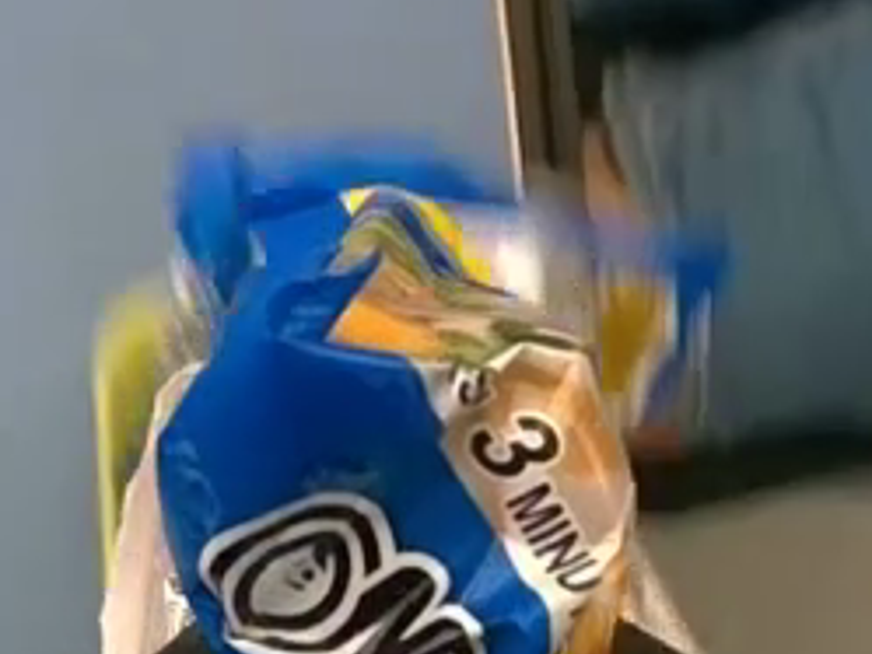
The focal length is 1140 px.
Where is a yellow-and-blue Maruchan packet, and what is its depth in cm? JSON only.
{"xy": [390, 470], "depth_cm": 7.8}
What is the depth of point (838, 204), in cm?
37.6
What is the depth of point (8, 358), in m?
0.29
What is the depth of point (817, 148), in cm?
37.5
